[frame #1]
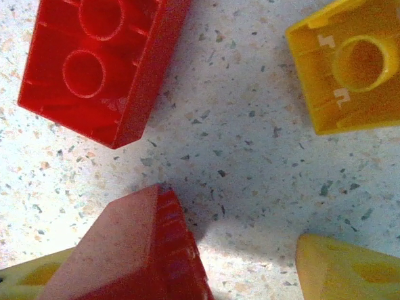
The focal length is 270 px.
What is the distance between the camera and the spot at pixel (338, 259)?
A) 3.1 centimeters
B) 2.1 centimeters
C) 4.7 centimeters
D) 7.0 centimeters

D

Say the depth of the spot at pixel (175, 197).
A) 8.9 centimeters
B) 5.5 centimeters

A

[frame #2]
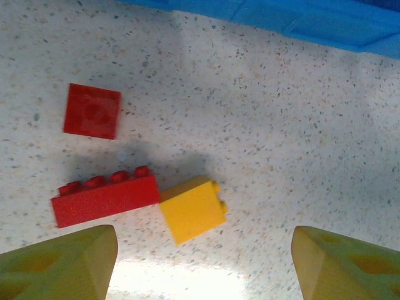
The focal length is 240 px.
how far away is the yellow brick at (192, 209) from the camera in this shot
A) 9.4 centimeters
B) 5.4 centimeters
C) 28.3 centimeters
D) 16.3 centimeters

D

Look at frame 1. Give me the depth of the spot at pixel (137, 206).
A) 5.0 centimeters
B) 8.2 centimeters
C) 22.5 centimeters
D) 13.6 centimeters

B

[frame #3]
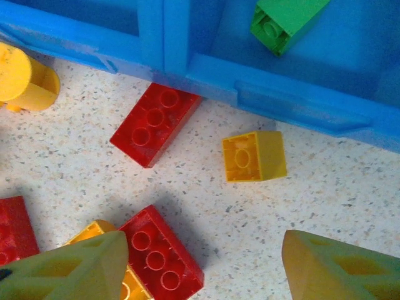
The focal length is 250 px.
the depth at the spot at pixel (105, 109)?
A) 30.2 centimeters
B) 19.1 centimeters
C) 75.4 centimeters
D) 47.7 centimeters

B

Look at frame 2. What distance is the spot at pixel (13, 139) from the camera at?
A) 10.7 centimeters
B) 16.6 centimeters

B

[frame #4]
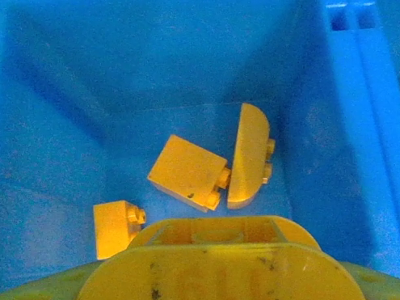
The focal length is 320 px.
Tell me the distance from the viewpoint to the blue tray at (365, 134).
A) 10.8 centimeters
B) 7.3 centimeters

A

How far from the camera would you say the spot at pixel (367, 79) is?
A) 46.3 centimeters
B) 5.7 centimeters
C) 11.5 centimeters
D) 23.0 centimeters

C

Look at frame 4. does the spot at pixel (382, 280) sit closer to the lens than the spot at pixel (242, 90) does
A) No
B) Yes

B

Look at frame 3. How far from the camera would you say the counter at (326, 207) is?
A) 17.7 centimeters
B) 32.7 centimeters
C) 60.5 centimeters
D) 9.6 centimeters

A

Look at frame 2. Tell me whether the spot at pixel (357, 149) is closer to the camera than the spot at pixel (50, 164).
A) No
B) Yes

A

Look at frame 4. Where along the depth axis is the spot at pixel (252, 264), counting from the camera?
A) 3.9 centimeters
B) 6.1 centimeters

B

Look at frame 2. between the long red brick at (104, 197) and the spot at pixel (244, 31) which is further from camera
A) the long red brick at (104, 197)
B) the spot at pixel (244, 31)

B

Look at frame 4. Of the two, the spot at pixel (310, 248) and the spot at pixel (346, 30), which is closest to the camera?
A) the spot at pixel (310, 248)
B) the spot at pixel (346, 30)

A

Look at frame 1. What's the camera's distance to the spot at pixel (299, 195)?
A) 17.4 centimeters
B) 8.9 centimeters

B

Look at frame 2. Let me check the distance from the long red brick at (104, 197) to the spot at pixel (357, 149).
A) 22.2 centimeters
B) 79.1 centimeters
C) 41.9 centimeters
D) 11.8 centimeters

A

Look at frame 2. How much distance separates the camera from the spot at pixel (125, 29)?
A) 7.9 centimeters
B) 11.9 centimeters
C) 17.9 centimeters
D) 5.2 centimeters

C

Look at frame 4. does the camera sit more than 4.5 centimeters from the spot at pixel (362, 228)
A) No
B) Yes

B

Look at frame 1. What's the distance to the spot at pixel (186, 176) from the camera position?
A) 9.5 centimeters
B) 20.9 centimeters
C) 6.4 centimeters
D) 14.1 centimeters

A

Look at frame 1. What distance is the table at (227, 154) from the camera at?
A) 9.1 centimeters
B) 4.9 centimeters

A

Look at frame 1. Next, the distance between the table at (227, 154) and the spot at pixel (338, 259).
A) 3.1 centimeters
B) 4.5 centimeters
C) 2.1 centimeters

B

